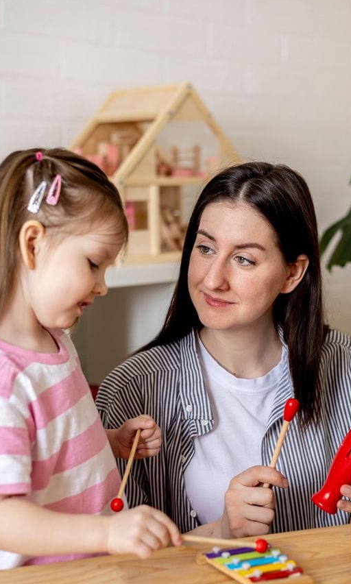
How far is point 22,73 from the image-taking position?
8.43ft

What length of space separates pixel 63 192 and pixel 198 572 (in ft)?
1.74

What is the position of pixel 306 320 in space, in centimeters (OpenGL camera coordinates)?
(28, -6, -171)

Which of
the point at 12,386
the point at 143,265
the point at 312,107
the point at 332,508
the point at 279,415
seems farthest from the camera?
the point at 312,107

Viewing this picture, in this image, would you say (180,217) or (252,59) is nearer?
(180,217)

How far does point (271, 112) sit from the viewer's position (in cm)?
321

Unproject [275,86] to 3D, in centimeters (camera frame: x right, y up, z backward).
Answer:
(39, 81, -321)

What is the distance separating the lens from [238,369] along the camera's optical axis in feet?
5.49

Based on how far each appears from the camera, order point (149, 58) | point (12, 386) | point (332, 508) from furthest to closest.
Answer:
point (149, 58)
point (332, 508)
point (12, 386)

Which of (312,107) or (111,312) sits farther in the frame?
(312,107)

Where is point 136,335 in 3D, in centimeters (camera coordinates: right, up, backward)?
(-13, -14, -260)

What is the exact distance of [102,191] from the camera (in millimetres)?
1139

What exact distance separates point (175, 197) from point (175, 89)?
324 millimetres

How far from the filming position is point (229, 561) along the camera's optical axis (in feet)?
3.42

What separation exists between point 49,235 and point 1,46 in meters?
1.61

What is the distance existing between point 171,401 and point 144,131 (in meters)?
1.19

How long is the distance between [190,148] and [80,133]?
13.5 inches

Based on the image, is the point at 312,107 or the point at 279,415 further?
the point at 312,107

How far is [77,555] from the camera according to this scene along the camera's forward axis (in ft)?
3.78

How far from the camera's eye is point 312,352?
1.67 meters

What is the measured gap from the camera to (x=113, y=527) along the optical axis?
0.98 meters

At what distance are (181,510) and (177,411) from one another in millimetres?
191

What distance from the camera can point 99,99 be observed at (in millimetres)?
2732
